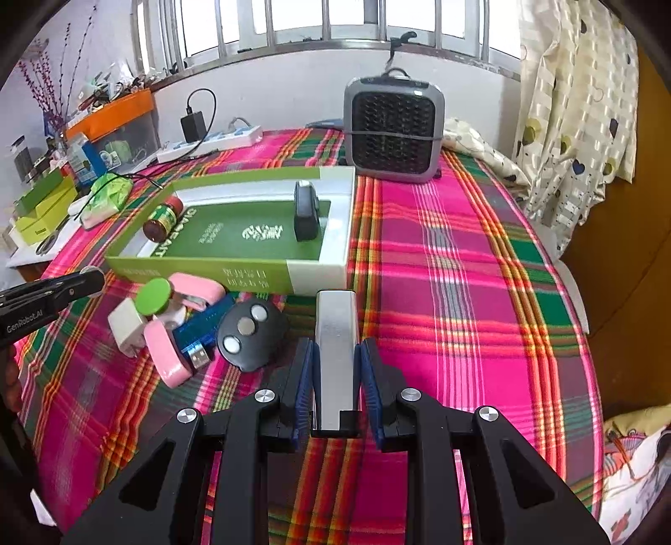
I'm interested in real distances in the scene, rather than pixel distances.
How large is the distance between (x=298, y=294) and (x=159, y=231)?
0.179m

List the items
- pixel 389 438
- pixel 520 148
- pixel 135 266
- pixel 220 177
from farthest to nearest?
pixel 520 148 → pixel 220 177 → pixel 135 266 → pixel 389 438

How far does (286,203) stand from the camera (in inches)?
10.60

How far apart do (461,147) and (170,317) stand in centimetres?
48.9

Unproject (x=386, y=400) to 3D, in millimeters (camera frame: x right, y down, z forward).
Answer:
(17, 38, 74)

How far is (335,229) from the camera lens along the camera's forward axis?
23.6 centimetres

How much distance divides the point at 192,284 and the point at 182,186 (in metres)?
0.190

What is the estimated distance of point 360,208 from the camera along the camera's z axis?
0.845 feet

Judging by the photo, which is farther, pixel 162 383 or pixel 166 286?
pixel 166 286

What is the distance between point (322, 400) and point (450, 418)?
0.187 ft

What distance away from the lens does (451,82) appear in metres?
0.461

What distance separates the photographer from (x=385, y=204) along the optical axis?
260 mm

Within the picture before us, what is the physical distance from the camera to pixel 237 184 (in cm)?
27.5

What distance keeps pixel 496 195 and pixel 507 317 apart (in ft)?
0.701

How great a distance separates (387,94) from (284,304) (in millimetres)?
239

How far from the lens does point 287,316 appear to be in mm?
175

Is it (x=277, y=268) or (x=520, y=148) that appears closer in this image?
(x=277, y=268)

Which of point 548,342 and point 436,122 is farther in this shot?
point 436,122

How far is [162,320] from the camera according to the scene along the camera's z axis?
0.163 metres

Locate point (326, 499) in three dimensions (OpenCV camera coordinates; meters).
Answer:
(-0.003, 0.112, 0.097)

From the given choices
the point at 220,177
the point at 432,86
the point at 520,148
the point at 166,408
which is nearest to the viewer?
the point at 166,408

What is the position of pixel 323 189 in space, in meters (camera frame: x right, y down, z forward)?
(-0.011, -0.101, 0.272)

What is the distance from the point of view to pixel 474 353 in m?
0.148
